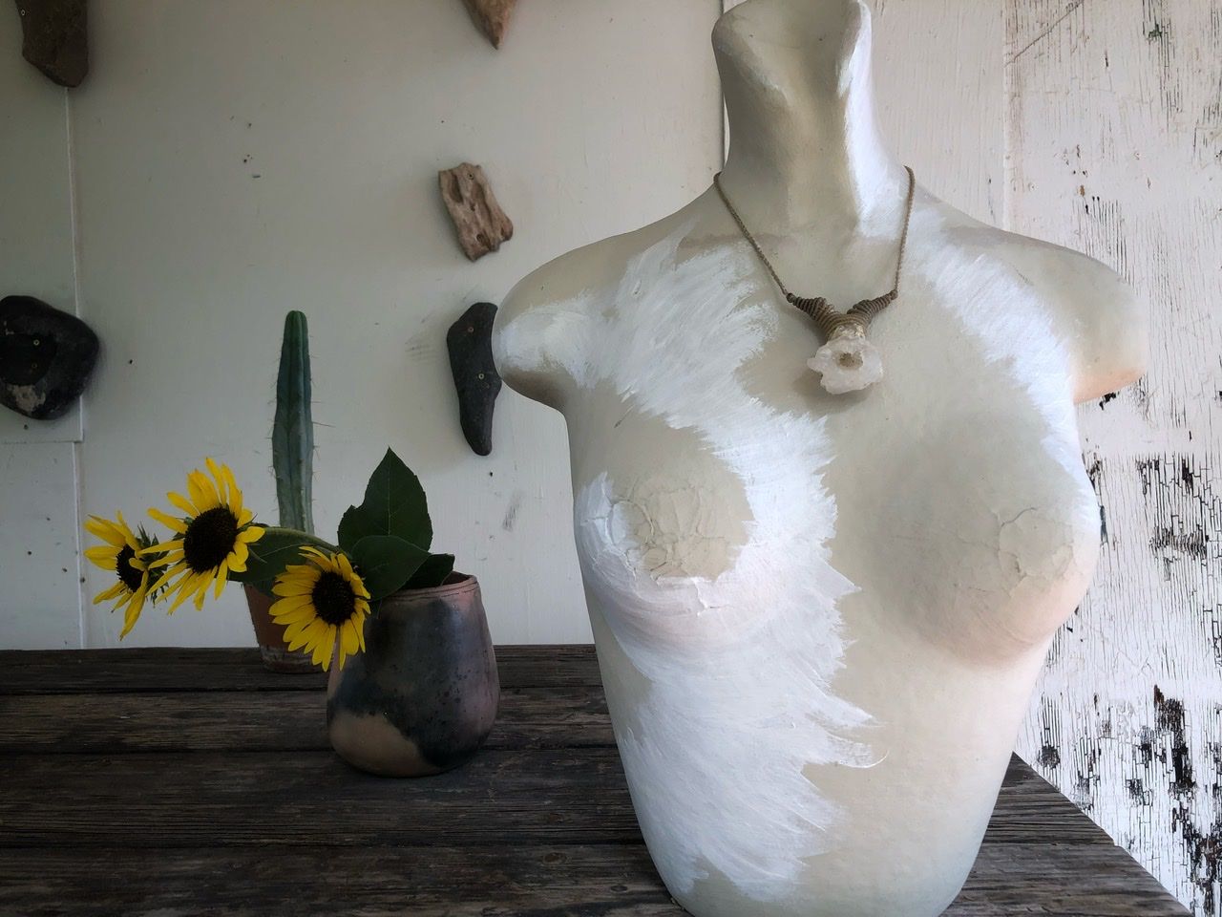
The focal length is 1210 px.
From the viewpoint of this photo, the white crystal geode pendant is 0.655 metres away.
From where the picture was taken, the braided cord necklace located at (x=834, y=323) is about 0.672 metres away.
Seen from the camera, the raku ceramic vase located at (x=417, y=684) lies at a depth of 0.859 metres.
